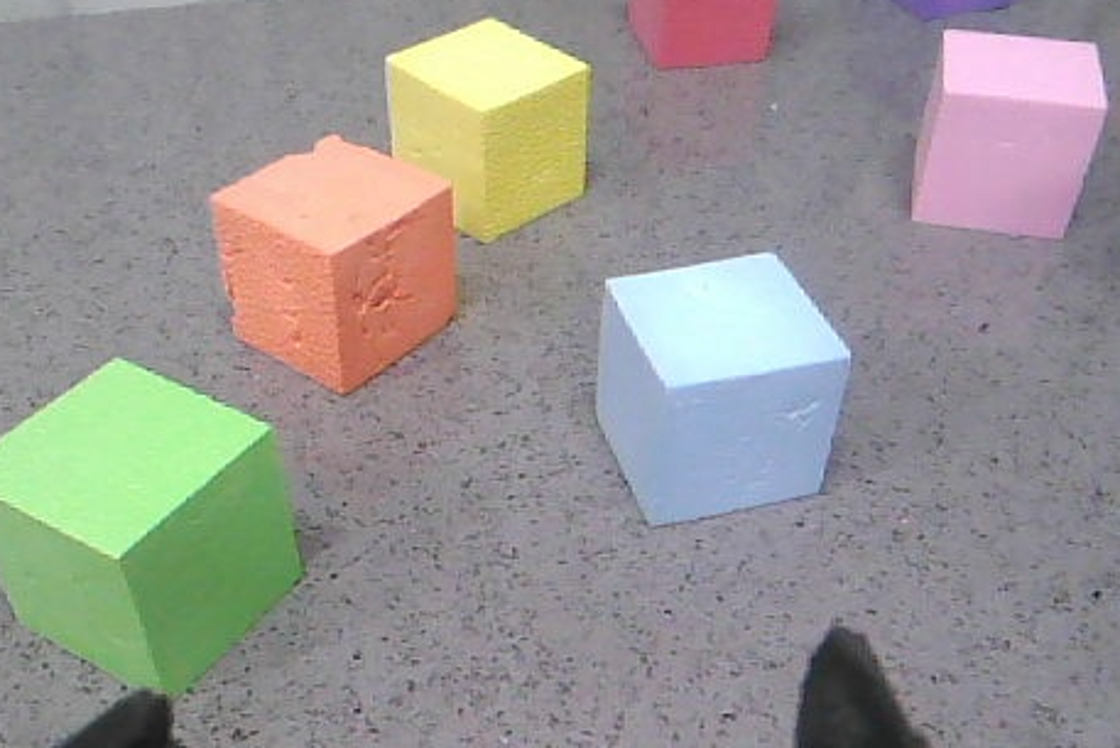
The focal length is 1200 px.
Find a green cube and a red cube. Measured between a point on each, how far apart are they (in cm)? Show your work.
Green cube: at (131, 508), depth ≈ 30.9 cm
Red cube: at (692, 25), depth ≈ 60.9 cm
Gap across the image ≈ 30.8 cm
Depth gap = 60.9 - 30.9 = 30.0 cm
Straight-line distance = sqrt(gap across the image^2 + depth gap^2) = sqrt(30.8^2 + 30.0^2) = 43.0 cm
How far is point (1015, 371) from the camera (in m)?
0.45
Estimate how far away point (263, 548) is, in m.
0.35
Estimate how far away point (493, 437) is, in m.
0.42
